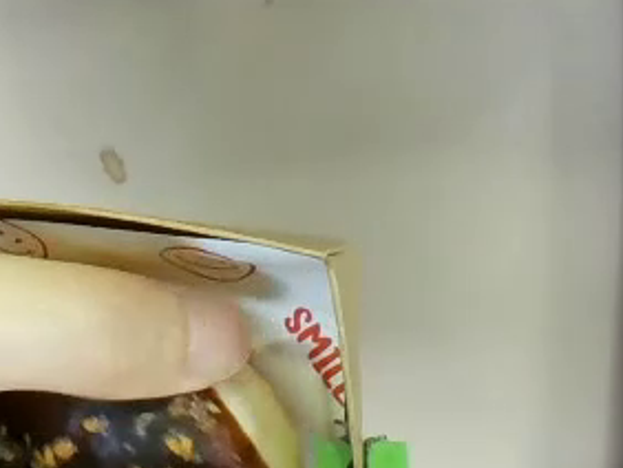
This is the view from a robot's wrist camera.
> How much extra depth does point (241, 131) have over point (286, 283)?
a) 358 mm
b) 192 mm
b
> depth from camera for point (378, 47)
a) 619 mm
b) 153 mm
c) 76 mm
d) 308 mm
d
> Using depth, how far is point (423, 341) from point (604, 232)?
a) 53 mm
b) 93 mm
b
